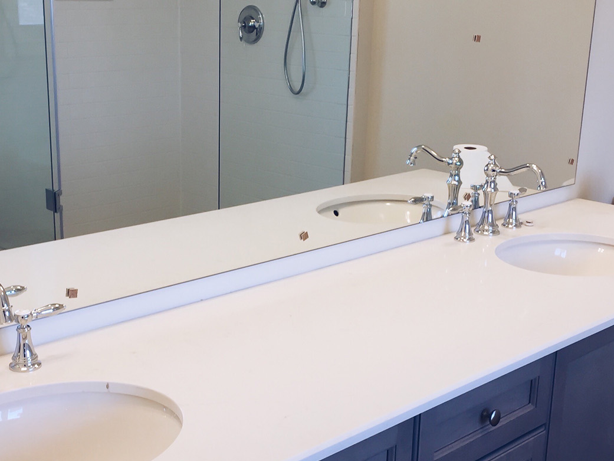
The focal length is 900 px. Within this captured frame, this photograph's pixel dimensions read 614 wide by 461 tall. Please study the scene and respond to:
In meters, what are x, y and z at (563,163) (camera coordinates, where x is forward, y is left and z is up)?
(2.81, -0.79, 0.21)

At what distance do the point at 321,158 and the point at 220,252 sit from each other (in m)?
0.33

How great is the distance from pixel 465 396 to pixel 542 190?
130 centimetres

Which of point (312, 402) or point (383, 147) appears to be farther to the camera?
point (383, 147)

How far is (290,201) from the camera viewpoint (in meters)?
1.98

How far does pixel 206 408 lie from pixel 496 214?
1.46 m

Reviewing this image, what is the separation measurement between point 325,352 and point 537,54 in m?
1.33

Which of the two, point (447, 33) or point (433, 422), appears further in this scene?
point (447, 33)

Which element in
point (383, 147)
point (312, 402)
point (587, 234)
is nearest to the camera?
point (312, 402)

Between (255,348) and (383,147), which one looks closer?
(255,348)

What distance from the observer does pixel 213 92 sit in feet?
5.55

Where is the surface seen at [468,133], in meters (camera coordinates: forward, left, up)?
(2.42, -0.43, 0.26)

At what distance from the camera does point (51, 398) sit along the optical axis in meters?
1.44

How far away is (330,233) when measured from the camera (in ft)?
6.96

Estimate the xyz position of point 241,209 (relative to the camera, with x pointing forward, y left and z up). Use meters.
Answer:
(1.86, 0.14, 0.04)

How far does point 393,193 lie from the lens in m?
2.25

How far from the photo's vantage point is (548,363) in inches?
70.4

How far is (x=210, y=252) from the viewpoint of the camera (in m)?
1.84

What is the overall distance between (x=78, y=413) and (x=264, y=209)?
0.65 metres

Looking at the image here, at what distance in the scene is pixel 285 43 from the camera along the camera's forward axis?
184cm

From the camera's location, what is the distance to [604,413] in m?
2.04

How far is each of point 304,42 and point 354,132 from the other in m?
0.28

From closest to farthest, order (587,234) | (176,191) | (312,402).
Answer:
(312,402) < (176,191) < (587,234)
